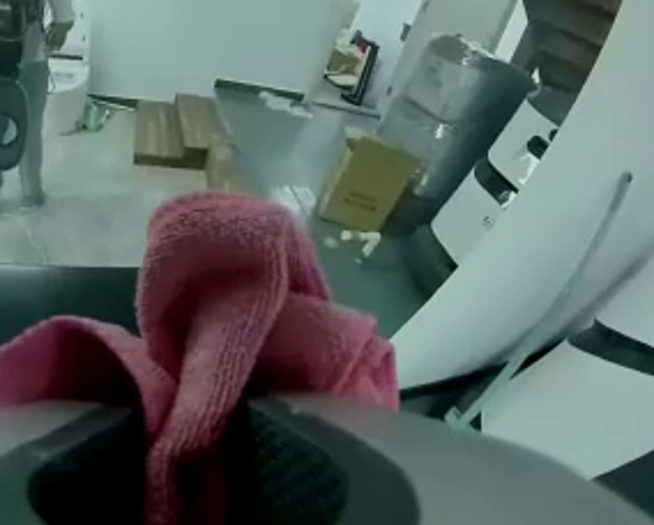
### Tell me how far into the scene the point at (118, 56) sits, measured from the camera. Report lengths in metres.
About 2.18m

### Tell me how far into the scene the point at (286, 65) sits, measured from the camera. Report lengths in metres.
About 2.99m

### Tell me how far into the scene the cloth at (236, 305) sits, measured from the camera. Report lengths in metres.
About 0.10m

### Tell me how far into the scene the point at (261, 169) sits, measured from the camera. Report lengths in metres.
About 2.20m

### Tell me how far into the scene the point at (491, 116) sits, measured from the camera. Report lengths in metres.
About 1.95m

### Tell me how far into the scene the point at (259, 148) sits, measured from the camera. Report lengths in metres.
About 2.38m

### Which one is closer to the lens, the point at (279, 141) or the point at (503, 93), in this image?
The point at (503, 93)

